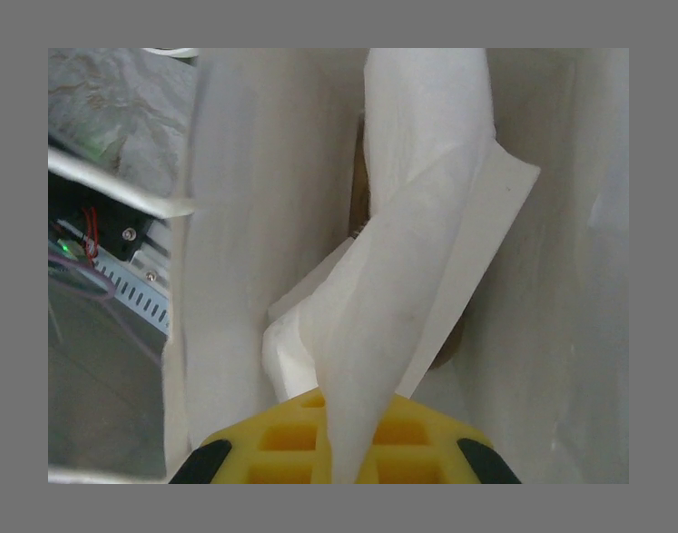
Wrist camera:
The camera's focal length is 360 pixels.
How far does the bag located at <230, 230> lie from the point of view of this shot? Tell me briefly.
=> Close to 12.6 cm.
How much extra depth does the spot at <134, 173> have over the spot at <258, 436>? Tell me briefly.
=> The spot at <134, 173> is farther by 31.5 cm.
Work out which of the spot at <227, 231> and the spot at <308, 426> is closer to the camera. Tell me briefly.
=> Should be the spot at <308, 426>.
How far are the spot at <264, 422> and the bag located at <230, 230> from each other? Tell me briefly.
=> About 7.5 cm.
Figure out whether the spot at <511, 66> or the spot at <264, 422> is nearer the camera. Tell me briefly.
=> The spot at <264, 422> is nearer.
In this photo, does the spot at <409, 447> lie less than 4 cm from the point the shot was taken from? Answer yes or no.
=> no
